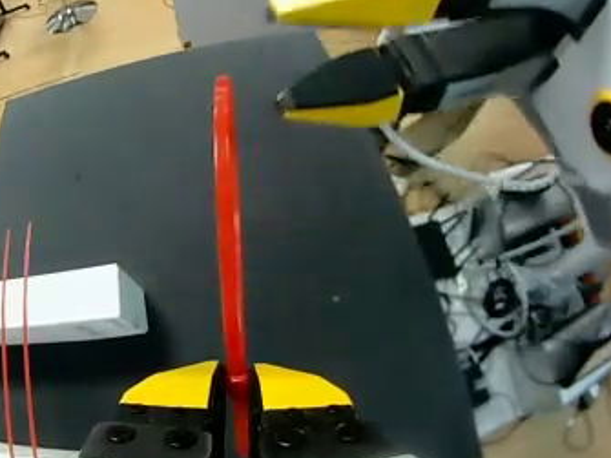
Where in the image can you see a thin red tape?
[228,227]

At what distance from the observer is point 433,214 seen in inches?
51.67

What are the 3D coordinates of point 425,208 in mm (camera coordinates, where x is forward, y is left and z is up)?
(1461, -472, 72)

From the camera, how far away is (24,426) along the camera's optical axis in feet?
1.246

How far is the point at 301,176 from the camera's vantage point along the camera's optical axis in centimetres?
59.0

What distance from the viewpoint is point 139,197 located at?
54.7 centimetres

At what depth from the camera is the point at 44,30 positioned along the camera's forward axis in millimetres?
1846

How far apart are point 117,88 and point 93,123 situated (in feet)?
0.295

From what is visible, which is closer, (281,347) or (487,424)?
(281,347)

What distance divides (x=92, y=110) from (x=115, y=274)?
0.397 meters

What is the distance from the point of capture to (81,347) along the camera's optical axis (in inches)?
17.49

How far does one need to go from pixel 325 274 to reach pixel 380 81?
16.08 inches

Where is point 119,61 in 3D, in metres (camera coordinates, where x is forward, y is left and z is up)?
(1.744, 0.971, 0.896)

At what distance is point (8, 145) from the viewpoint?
564mm

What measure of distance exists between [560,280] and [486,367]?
35.8 cm

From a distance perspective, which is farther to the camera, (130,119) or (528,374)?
(528,374)

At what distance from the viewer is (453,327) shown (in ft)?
3.794

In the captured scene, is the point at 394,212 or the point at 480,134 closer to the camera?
the point at 394,212
